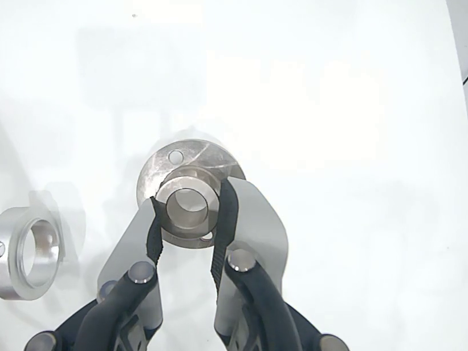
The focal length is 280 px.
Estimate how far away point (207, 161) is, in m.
0.135
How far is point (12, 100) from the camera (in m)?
0.149
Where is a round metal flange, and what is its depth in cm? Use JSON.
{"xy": [184, 175], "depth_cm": 12.4}
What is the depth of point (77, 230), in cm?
16.8
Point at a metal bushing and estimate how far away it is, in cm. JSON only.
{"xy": [7, 275], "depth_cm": 12.7}
